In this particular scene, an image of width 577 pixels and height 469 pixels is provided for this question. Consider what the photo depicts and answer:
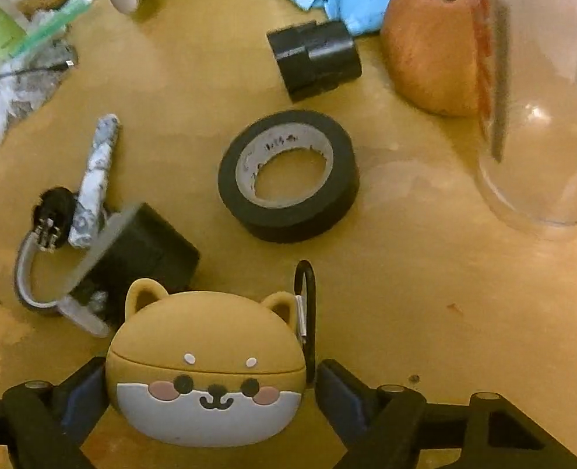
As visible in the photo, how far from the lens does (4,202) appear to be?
320 mm

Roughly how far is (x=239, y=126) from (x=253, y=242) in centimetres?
8.4

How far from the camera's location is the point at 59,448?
58 mm

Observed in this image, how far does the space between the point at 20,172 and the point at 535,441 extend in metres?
0.399

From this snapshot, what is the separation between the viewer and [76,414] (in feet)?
0.301

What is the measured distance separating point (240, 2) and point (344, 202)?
0.765 feet

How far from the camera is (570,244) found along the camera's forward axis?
0.579 ft

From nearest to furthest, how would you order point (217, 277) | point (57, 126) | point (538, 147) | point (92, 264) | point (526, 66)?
point (526, 66)
point (538, 147)
point (92, 264)
point (217, 277)
point (57, 126)

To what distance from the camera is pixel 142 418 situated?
4.34 inches

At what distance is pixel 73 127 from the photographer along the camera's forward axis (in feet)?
1.086

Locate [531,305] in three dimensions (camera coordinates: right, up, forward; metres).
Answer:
(0.110, -0.029, 0.172)

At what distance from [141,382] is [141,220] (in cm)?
9.0

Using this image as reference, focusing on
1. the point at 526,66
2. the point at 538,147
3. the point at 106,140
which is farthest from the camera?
the point at 106,140

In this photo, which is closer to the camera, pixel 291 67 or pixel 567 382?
pixel 567 382

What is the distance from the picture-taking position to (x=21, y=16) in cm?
43.4

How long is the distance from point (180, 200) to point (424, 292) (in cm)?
14.9

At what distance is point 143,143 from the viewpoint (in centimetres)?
29.0

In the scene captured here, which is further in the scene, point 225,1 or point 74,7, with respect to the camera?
point 74,7

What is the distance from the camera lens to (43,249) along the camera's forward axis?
0.253 m

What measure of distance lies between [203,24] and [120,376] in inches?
12.48

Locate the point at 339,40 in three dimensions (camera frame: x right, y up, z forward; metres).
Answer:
(0.031, 0.108, 0.227)

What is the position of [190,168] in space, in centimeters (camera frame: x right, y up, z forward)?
(-6.0, 4.1, 26.4)

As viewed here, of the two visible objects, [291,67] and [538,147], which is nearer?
[538,147]
